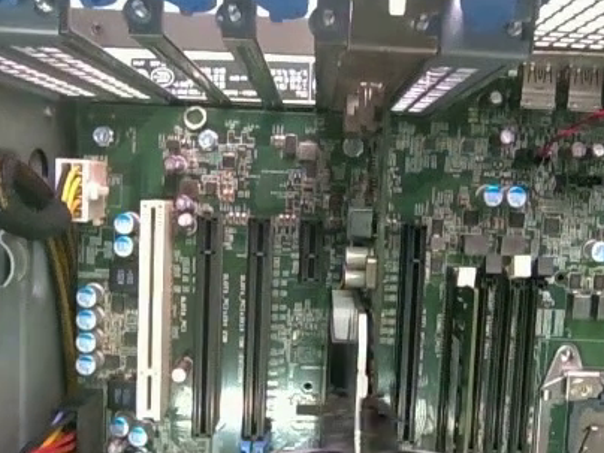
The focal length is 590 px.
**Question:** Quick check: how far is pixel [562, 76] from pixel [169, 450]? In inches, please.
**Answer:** 8.6 in

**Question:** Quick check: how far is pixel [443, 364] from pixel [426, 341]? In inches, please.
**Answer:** 0.5 in

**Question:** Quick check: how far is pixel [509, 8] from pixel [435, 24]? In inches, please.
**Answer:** 0.6 in

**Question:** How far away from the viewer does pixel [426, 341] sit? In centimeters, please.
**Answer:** 24.1 cm

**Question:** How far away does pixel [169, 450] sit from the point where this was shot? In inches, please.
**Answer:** 9.7 in

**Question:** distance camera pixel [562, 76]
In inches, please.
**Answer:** 8.7 in

